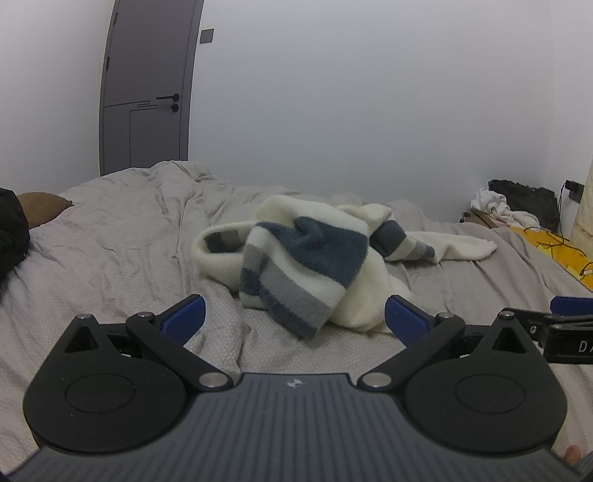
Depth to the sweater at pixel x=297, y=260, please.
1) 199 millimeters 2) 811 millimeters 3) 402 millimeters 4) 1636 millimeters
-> 3
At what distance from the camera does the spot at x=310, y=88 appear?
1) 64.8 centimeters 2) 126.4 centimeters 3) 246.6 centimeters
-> 2
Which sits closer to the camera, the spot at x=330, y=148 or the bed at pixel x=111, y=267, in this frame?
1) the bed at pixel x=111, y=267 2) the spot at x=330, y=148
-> 1
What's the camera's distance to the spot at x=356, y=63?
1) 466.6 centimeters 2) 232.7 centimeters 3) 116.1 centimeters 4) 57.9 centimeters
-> 3
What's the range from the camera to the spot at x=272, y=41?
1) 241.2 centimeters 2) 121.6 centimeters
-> 2
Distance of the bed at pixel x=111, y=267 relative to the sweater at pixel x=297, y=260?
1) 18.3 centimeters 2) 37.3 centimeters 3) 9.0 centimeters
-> 2
